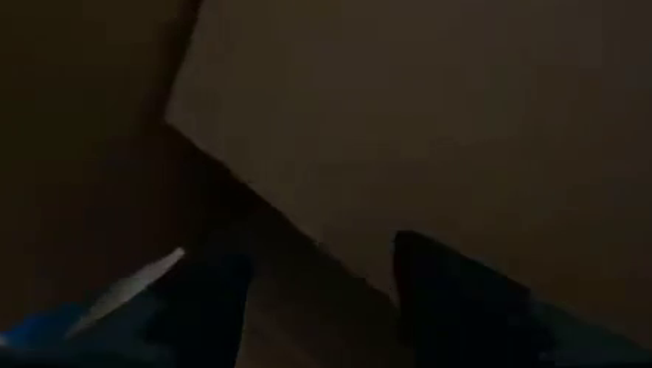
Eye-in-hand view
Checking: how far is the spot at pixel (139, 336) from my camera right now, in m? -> The depth is 0.06 m.
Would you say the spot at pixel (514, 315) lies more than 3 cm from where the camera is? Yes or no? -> yes
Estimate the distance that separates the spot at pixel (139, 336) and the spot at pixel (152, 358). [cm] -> The distance is about 1 cm.
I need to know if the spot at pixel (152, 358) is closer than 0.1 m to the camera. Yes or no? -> yes
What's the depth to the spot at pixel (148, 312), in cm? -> I'd say 6 cm.
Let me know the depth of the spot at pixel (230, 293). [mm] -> Approximately 80 mm.
